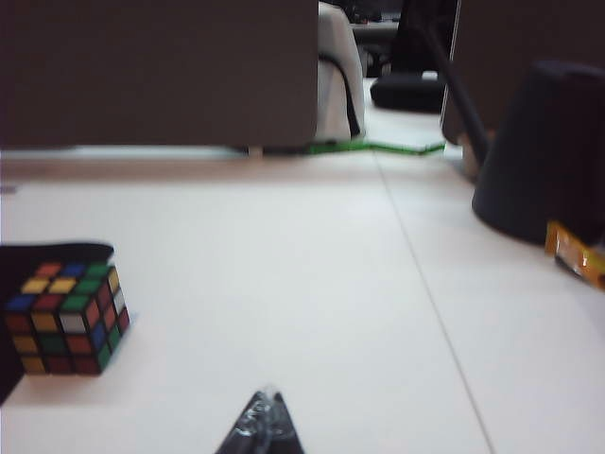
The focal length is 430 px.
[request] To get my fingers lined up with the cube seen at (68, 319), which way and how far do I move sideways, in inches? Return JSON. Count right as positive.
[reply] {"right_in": -6.1}
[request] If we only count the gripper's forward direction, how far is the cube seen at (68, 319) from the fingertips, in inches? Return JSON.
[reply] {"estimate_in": 5.9}
